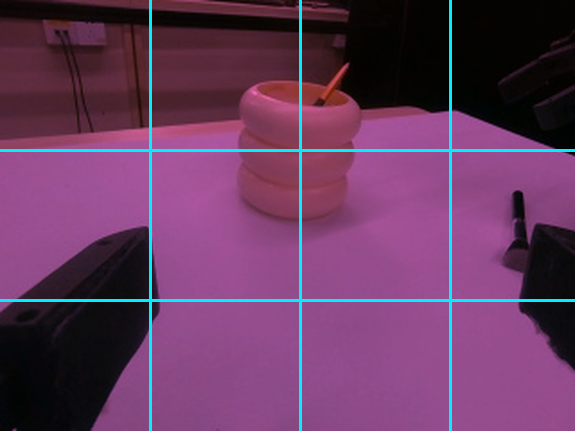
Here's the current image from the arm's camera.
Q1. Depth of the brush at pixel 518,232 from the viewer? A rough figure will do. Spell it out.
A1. Thirteen inches.

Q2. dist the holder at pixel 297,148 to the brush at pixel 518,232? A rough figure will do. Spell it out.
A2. Eight inches.

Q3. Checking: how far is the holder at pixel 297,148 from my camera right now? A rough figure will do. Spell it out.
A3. Twelve inches.

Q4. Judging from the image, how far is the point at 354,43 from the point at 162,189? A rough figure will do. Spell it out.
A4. Fifty-one inches.

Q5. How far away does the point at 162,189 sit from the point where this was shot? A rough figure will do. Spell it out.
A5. Fourteen inches.

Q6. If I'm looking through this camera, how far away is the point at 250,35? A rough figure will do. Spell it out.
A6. Sixty-three inches.

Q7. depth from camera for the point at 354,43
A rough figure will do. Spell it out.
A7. Fifty-six inches.

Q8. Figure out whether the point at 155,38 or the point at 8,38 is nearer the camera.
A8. The point at 8,38.

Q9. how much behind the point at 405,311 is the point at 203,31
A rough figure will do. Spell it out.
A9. Forty-nine inches.

